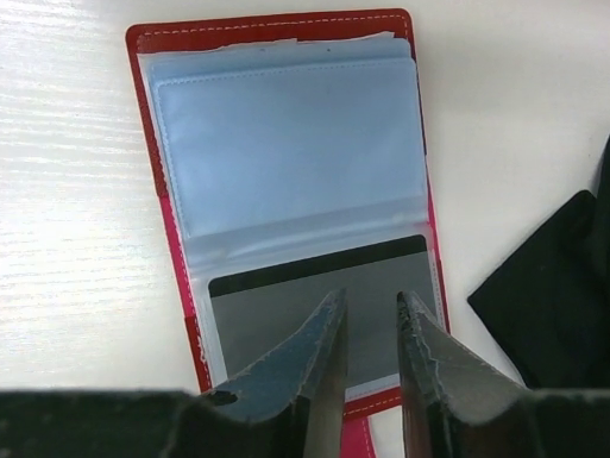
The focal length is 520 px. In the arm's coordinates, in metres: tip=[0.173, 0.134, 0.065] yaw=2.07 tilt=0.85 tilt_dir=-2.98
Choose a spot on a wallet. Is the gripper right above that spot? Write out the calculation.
Wallet: pixel (280, 98)
Spot straight below the gripper: (326, 275)
Offset right in the image ≈ -0.016 m
Offset up in the image ≈ 0.065 m
Image right, in the arm's axes = (cos(yaw), sin(yaw)) = (cos(2.07), sin(2.07)) = (-0.479, 0.878)
Image up, in the arm's axes = (-sin(yaw), cos(yaw)) = (-0.878, -0.479)
Move = offset right · image right + offset up · image up = -0.016 · (-0.479, 0.878) + 0.065 · (-0.878, -0.479) = (-0.049, -0.045) m
Target = tip + move = (0.173, 0.134) + (-0.049, -0.045) = (0.124, 0.089) m
Length of the move = √((-0.049)² + (-0.045)²) = 0.067 m
Lined up (within 0.02 m)? 0.067 ≥ 0.02, so no
